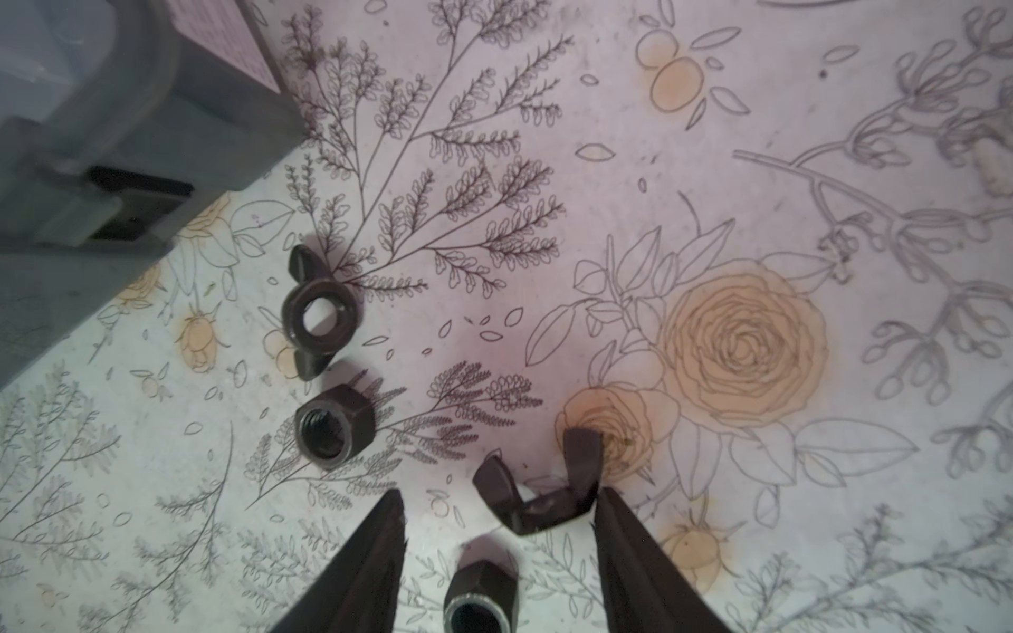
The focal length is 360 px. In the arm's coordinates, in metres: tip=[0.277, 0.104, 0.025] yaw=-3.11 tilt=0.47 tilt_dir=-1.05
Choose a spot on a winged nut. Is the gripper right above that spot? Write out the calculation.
Winged nut: at (540, 494)
Spot straight below the gripper: (504, 491)
Gap right in the image ~ 0.010 m
Gap up in the image ~ -0.002 m
Image right, in the arm's axes = (cos(yaw), sin(yaw)) = (cos(-3.11), sin(-3.11)) = (-1.000, -0.032)
Image up, in the arm's axes = (-sin(yaw), cos(yaw)) = (0.032, -1.000)
Move = gap right * image right + gap up * image up = 0.010 * (-1.000, -0.032) + (-0.002) * (0.032, -1.000) = (-0.010, 0.002) m
New position = tip + move = (0.277, 0.104) + (-0.010, 0.002) = (0.267, 0.106) m
Distance to move = sqrt((-0.010)**2 + 0.002**2) = 0.010 m
Lined up (within 0.02 m)? 0.010 < 0.02, so yes
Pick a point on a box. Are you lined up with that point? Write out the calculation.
Box: at (110, 109)
Spot straight below the gripper: (504, 491)
Gap right in the image ~ -0.067 m
Gap up in the image ~ 0.087 m
Image right, in the arm's axes = (cos(yaw), sin(yaw)) = (cos(-3.11), sin(-3.11)) = (-1.000, -0.032)
Image up, in the arm's axes = (-sin(yaw), cos(yaw)) = (0.032, -1.000)
Move = gap right * image right + gap up * image up = -0.067 * (-1.000, -0.032) + 0.087 * (0.032, -1.000) = (0.070, -0.085) m
New position = tip + move = (0.277, 0.104) + (0.070, -0.085) = (0.347, 0.019) m
Distance to move = sqrt(0.070**2 + (-0.085)**2) = 0.110 m
Lined up (within 0.02 m)? 0.110 >= 0.02, so no
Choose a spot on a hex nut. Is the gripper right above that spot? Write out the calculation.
Hex nut: at (481, 597)
Spot straight below the gripper: (504, 491)
Gap right in the image ~ -0.006 m
Gap up in the image ~ -0.027 m
Image right, in the arm's axes = (cos(yaw), sin(yaw)) = (cos(-3.11), sin(-3.11)) = (-1.000, -0.032)
Image up, in the arm's axes = (-sin(yaw), cos(yaw)) = (0.032, -1.000)
Move = gap right * image right + gap up * image up = -0.006 * (-1.000, -0.032) + (-0.027) * (0.032, -1.000) = (0.005, 0.027) m
New position = tip + move = (0.277, 0.104) + (0.005, 0.027) = (0.282, 0.131) m
Distance to move = sqrt(0.005**2 + 0.027**2) = 0.027 m
Lined up (within 0.02 m)? 0.027 >= 0.02, so no
